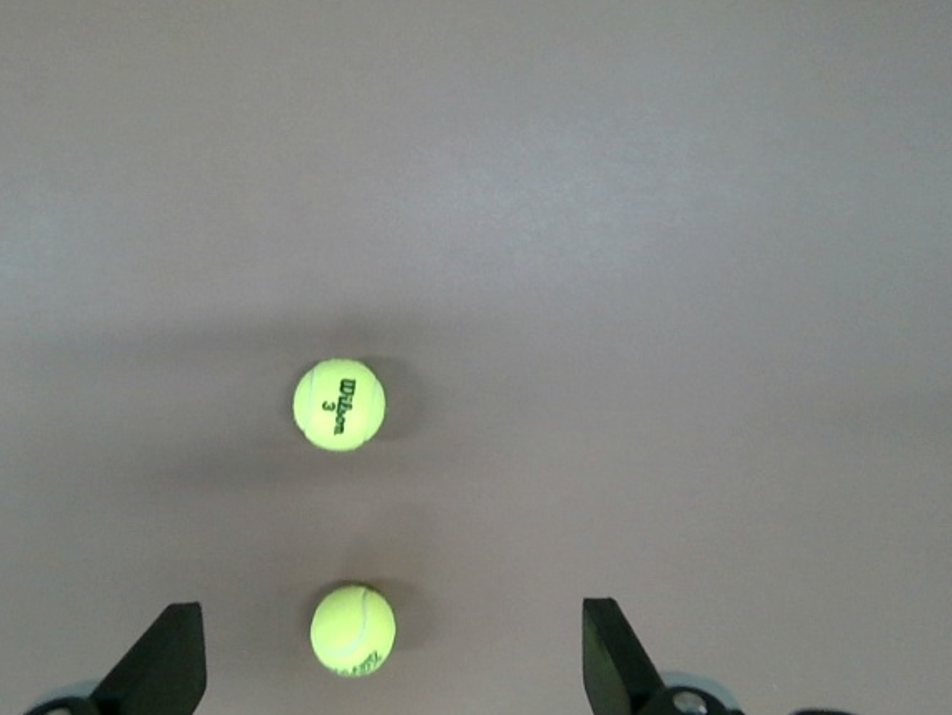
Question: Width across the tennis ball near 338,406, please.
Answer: The tennis ball near 338,406: about 0.067 meters.

